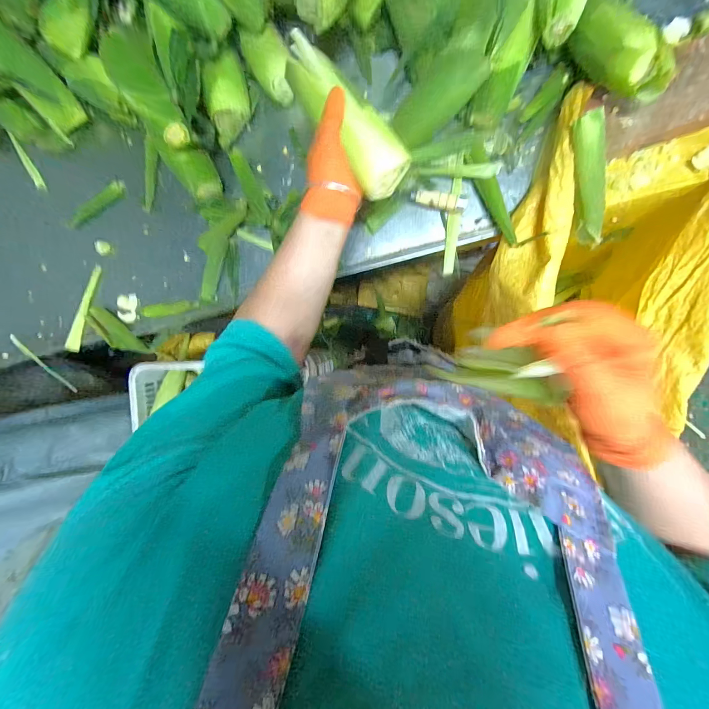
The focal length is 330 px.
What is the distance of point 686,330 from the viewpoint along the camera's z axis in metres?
0.56

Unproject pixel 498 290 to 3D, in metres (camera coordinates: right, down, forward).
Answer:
(0.242, -0.108, 0.552)

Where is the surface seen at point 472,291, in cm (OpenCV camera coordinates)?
(29.2, -15.5, 81.0)

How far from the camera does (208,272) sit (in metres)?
0.63

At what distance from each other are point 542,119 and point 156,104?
61.1 cm

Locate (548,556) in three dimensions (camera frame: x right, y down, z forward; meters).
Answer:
(0.115, 0.120, 0.195)

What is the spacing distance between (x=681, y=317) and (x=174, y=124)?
0.90 meters

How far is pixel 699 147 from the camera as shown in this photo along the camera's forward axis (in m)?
0.49

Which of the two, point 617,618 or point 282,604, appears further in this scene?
point 617,618

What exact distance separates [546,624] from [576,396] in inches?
5.15

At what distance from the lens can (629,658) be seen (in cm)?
15.6

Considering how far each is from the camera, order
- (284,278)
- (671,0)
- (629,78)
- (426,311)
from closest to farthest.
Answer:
(284,278)
(629,78)
(671,0)
(426,311)

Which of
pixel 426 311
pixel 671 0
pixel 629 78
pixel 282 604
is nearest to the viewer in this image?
pixel 282 604

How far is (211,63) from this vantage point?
547 mm

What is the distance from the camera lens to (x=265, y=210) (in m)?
0.58

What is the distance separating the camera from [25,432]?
0.68 m

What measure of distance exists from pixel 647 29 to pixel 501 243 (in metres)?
0.28

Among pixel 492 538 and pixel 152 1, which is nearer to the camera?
pixel 492 538

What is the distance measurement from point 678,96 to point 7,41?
1.08m

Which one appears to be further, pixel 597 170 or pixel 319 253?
pixel 597 170

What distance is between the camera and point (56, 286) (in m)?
0.71

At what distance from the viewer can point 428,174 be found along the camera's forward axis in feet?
1.86

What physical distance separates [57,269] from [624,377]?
0.97m
